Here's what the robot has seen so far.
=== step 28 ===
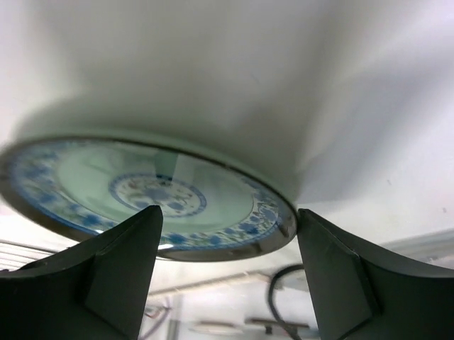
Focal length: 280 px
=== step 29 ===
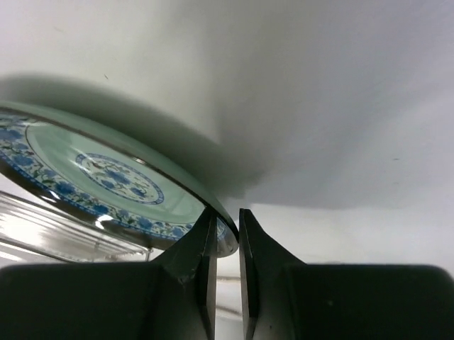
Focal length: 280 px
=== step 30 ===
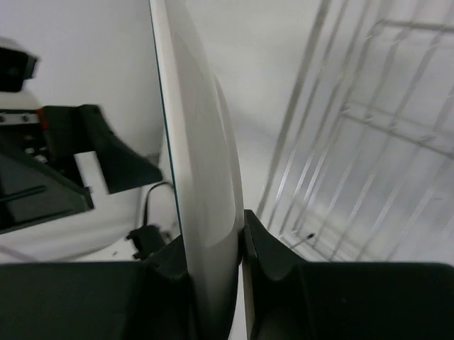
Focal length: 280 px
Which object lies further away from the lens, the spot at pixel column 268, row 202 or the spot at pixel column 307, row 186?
The spot at pixel column 268, row 202.
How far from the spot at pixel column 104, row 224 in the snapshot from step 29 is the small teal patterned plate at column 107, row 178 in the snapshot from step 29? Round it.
The distance is about 0.06m.
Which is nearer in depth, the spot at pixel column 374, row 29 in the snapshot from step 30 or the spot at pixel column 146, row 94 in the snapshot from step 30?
The spot at pixel column 374, row 29 in the snapshot from step 30 is closer to the camera.
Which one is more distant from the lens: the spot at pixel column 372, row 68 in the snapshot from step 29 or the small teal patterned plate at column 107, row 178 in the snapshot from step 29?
the small teal patterned plate at column 107, row 178 in the snapshot from step 29
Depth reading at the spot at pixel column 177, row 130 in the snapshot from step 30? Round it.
Depth: 0.08m.
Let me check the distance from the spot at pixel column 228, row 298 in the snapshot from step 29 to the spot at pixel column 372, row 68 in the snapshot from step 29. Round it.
Roughly 0.60m.
